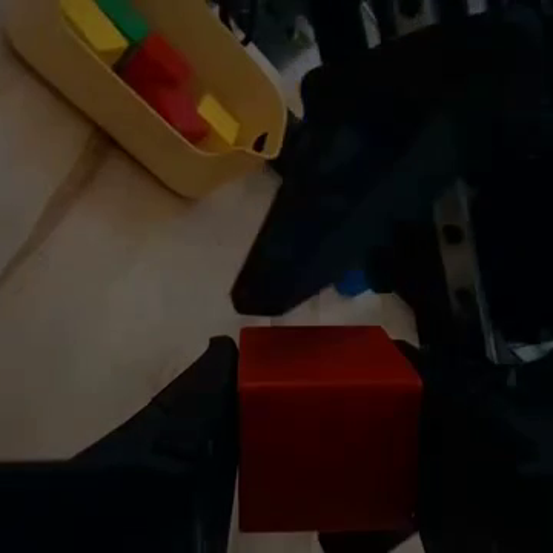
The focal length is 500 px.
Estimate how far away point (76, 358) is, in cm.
19.5
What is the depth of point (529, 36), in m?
0.102
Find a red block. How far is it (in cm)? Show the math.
Position in the image: (327, 423)
Endpoints: (240, 431), (418, 431)
Apparent size = 418 - 240 = 178 px
Real size ≈ 3.0 cm
Distance = focal length * real size / apparent size = 500 * 3.0 / 178 = 8.4 cm
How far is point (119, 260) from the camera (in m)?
0.237
